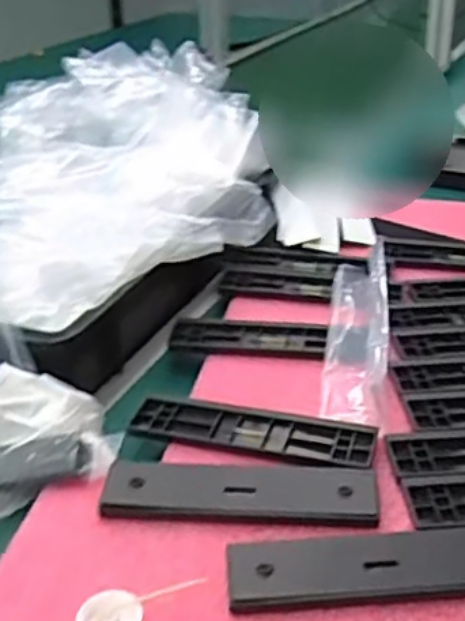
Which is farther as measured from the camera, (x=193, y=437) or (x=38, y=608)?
(x=193, y=437)

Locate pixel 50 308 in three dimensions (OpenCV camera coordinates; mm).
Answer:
(-128, -1, 572)

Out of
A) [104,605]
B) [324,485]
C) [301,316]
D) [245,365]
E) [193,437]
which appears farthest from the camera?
[301,316]

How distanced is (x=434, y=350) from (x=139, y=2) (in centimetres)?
222.6

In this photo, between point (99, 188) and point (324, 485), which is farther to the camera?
point (99, 188)

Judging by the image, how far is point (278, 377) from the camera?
0.585 m

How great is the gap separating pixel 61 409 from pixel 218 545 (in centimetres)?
14.9

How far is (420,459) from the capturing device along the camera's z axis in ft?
1.599

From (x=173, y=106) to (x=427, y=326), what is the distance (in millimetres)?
383

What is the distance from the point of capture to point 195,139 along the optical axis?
2.667 feet

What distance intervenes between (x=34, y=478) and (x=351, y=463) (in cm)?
19.2

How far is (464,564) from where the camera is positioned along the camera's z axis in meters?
0.407

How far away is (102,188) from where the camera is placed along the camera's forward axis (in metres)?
0.715

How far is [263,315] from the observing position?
2.267ft

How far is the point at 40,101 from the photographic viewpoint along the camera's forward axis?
816 millimetres

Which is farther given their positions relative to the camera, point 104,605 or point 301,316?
point 301,316

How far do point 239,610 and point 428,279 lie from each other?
15.51 inches

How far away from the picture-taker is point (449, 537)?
42.7cm

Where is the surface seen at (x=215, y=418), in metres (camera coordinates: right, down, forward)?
(-0.011, 0.072, 0.531)

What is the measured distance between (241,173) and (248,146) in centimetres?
3.0

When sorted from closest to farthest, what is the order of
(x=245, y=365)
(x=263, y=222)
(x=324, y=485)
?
(x=324, y=485)
(x=245, y=365)
(x=263, y=222)

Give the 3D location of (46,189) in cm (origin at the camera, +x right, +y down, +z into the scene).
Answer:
(-16.4, -10.7, 71.6)

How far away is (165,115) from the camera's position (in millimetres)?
836
